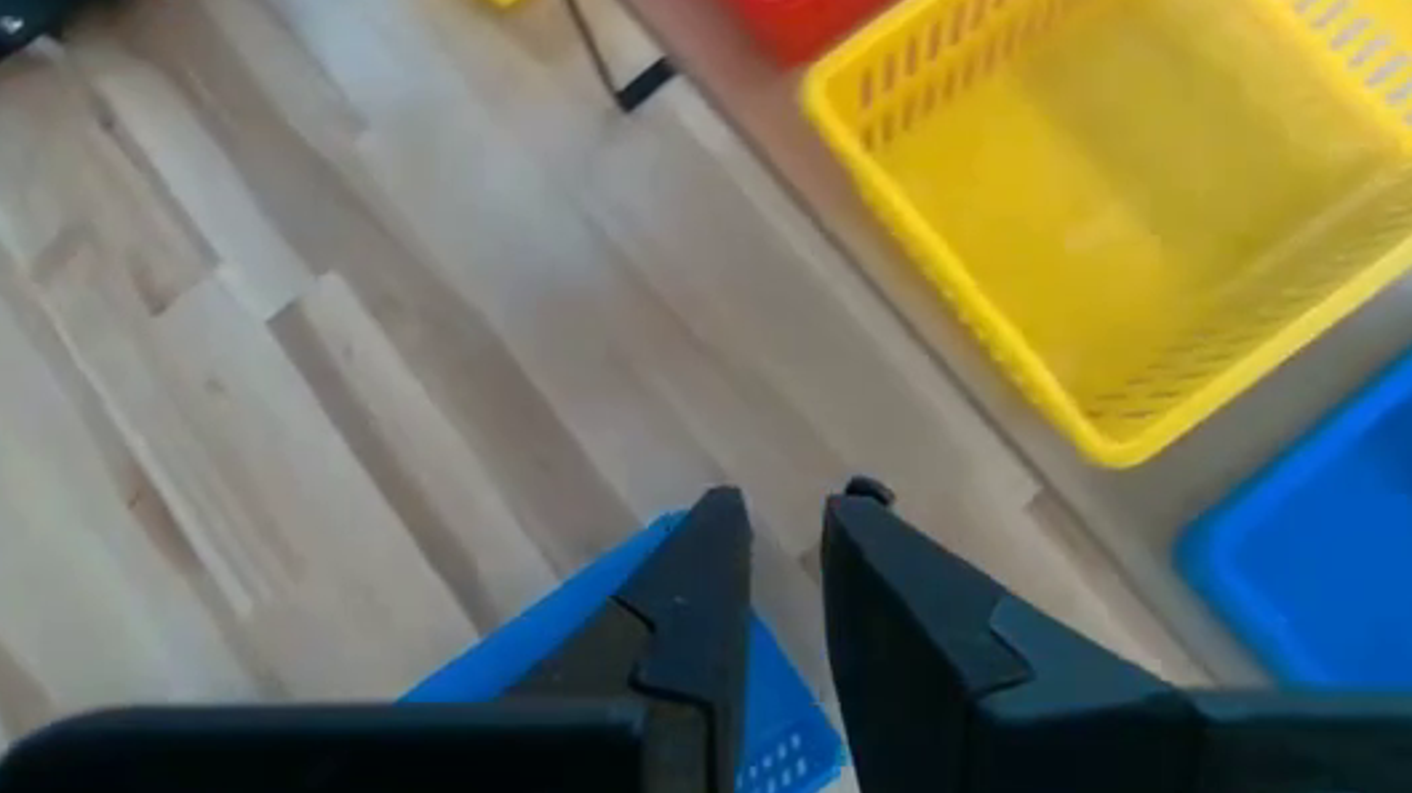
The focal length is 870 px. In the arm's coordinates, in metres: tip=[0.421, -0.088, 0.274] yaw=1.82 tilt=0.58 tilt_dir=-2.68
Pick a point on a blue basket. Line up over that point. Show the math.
Blue basket: pixel (1365, 562)
Where the gripper would land: (818, 550)
Offset right in the picture ≈ 0.140 m
Offset up in the picture ≈ -0.005 m
Picture right, in the arm's axes = (cos(yaw), sin(yaw)) = (cos(1.82), sin(1.82)) = (-0.247, 0.969)
Picture up, in the arm's axes = (-sin(yaw), cos(yaw)) = (-0.969, -0.247)
Move = offset right × picture right + offset up × picture up = 0.140 × (-0.247, 0.969) + (-0.005) × (-0.969, -0.247) = (-0.030, 0.137) m
Goal = tip + move = (0.421, -0.088) + (-0.030, 0.137) = (0.391, 0.049) m
Length of the move = √((-0.030)² + 0.137²) = 0.140 m
Already lined up (within 0.02 m)? 0.140 ≥ 0.02, so no
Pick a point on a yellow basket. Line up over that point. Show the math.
Yellow basket: pixel (1191, 105)
Where the gripper would land: (818, 550)
Offset right in the picture ≈ 0.111 m
Offset up in the picture ≈ 0.122 m
Picture right, in the arm's axes = (cos(yaw), sin(yaw)) = (cos(1.82), sin(1.82)) = (-0.247, 0.969)
Picture up, in the arm's axes = (-sin(yaw), cos(yaw)) = (-0.969, -0.247)
Move = offset right × picture right + offset up × picture up = 0.111 × (-0.247, 0.969) + 0.122 × (-0.969, -0.247) = (-0.146, 0.077) m
Goal = tip + move = (0.421, -0.088) + (-0.146, 0.077) = (0.275, -0.011) m
Length of the move = √((-0.146)² + 0.077²) = 0.165 m
Already lined up (within 0.02 m)? 0.165 ≥ 0.02, so no
